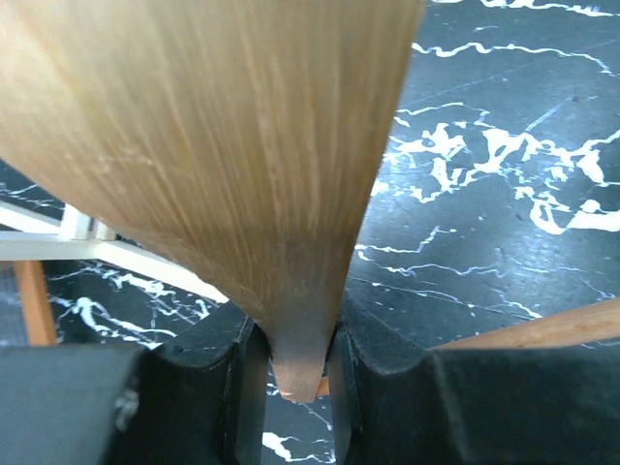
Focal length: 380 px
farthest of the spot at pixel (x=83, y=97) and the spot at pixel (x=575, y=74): The spot at pixel (x=575, y=74).
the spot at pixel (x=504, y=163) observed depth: 9.1in.
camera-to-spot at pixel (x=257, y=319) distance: 3.5in.
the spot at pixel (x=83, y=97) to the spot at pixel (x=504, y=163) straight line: 9.5in.
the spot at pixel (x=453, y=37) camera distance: 9.5in.
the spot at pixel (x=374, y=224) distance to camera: 9.9in.
